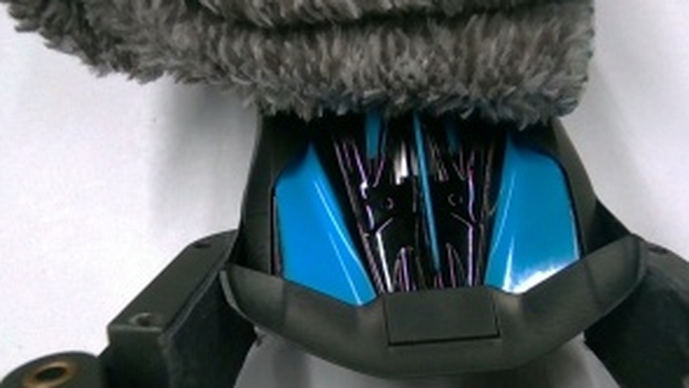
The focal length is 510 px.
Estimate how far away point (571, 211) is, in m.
0.080
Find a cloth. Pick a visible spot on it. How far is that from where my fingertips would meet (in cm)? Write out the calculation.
Where the fingertips would meet: at (411, 254), depth: about 11.2 cm
Cloth: at (437, 29), depth: about 8.2 cm
Ahead = object depth - fingertip depth = 8.2 - 11.2 = -3.0 cm
Right of the fingertips: about 0.2 cm
Down from the fingertips: about -3.8 cm
Straight-line distance = sqrt(ahead^2 + right^2 + down^2) = sqrt((-3.0)^2 + 0.2^2 + (-3.8)^2) = 4.8 cm
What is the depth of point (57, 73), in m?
0.140
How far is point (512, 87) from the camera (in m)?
0.081
